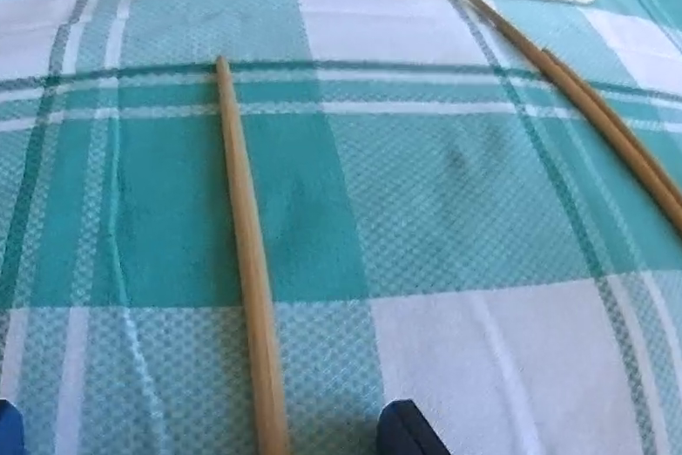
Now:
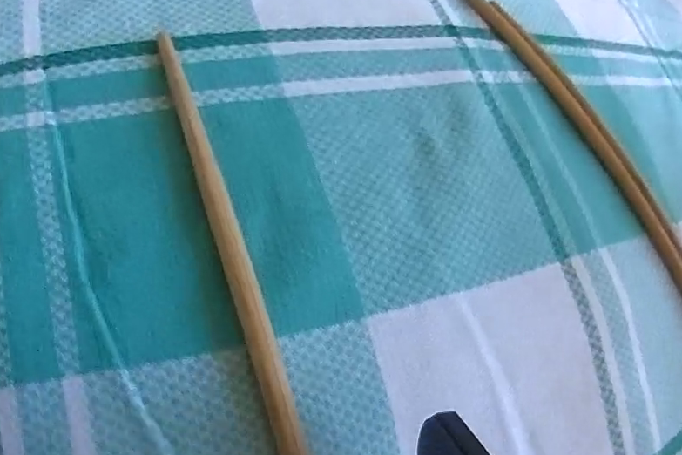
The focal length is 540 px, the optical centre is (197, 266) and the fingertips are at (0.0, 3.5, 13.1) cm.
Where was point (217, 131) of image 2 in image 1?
[255, 133]
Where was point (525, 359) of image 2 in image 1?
[546, 367]
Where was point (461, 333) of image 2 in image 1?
[472, 329]
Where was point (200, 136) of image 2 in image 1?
[237, 133]
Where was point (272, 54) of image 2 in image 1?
[318, 79]
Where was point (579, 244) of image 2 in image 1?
[618, 264]
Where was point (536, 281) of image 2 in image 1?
[566, 293]
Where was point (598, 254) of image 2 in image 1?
[640, 276]
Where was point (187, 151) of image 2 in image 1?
[223, 144]
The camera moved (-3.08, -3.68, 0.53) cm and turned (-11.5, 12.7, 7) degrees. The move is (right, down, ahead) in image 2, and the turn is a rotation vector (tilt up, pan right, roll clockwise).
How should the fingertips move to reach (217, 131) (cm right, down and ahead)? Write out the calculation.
In image 1: (255, 133)
Lens distortion: small
Without the rotation = (255, 133) rotated by (11.5, -12.7, -7) degrees = (109, 10)
Disparity in y = 10 − 131 = -121 px
Pixels from centre = 10 − 266 = -256 px
Depth = (focal length × move down − pixels from centre × move ahead) / disparity = (540 × (-3.68) − (-256) × 0.53) / (-121) = (-1987.2 − (-135.68)) / (-121) = -1851.52 / (-121) = 15.3 cm
Right of the camera = (x − centre x) × depth / focal length = (217 − 197) × 15.3 / 540 = 0.6 cm
Down from the camera = (y − centre y) × depth / focal length = (131 − 266) × 15.3 / 540 = -3.8 cm
Offset = (right, down, depth) − fingertips = (0.6, -3.8, 15.3) − (0.0, 3.5, 13.1) = (0.6, -7.3, 2.2) cm
Would closing now pinch that exact spot? no
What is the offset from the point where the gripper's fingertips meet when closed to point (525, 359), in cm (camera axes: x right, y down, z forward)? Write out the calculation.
In image 1: (546, 367)
Lens distortion: large, but it has little effect on this depth
Without the rotation = (546, 367) rotated by (11.5, -12.7, -7) degrees = (395, 221)
Disparity in y = 221 − 359 = -138 px
Pixels from centre = 221 − 266 = -45 px
Depth = (focal length × move down − pixels from centre × move ahead) / disparity = (540 × (-3.68) − (-45) × 0.53) / (-138) = (-1987.2 − (-23.85)) / (-138) = -1963.35 / (-138) = 14.2 cm
Right of the camera ≈ 10.1 cm
Down from the camera ≈ 2.9 cm
Offset = (right, down, depth) − fingertips = (10.1, 2.9, 14.2) − (0.0, 3.5, 13.1) = (10.1, -0.6, 1.1) cm
Would closing now pinch that exact spot? no
